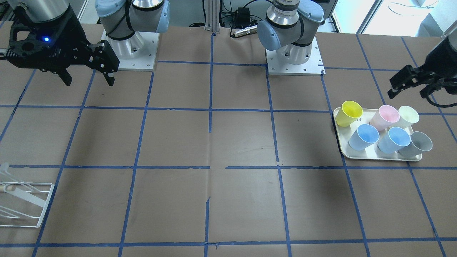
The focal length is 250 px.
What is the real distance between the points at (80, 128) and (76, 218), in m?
0.32
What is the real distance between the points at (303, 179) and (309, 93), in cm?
37.9
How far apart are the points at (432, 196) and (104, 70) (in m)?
1.05
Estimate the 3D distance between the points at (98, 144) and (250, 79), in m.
0.63
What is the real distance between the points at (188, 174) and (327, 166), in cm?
48.4
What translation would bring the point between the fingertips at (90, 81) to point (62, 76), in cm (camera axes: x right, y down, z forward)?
-4.1, -0.5, -2.9
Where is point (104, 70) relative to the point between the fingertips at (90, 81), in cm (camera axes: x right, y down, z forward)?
5.4, -1.4, -4.6
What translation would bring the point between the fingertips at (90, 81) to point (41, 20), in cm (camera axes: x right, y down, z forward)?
1.8, -6.1, -16.5
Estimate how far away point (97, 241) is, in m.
0.72
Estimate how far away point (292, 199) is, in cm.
81.2
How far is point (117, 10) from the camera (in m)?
0.90
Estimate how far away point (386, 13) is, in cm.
264.3
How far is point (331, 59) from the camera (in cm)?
113.8
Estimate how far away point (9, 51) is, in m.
0.36
